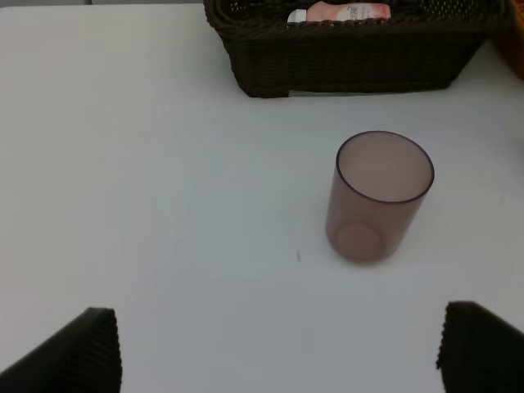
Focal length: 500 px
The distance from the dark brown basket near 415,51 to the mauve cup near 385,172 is 6.6 in.
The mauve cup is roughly 2.5 in across.
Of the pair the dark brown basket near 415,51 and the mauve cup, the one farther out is the dark brown basket.
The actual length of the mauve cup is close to 4.0 in.
